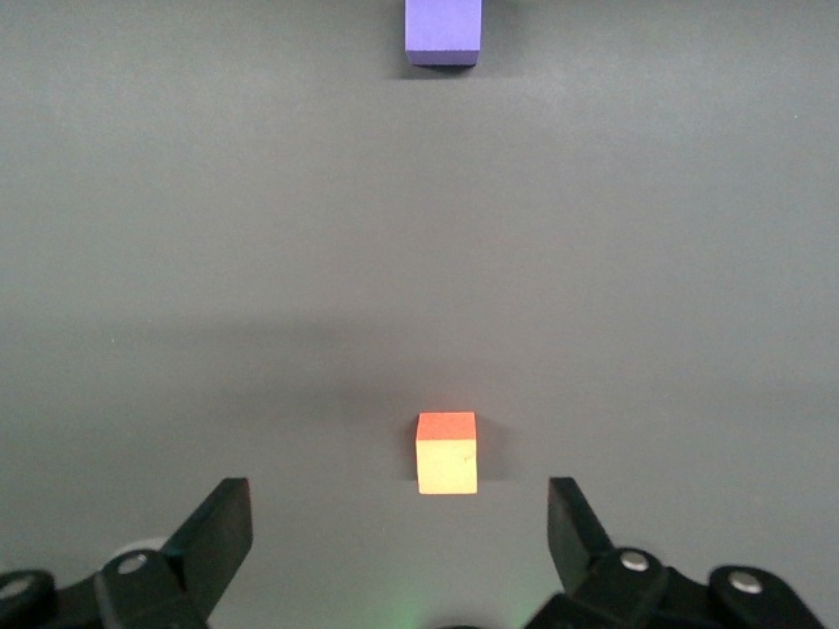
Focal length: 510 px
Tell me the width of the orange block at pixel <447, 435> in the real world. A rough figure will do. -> Approx. 6 cm
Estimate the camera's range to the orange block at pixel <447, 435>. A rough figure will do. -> Approx. 51 cm
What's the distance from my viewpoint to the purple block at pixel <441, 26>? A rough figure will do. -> Approx. 41 cm
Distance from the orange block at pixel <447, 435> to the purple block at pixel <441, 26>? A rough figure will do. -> Approx. 37 cm
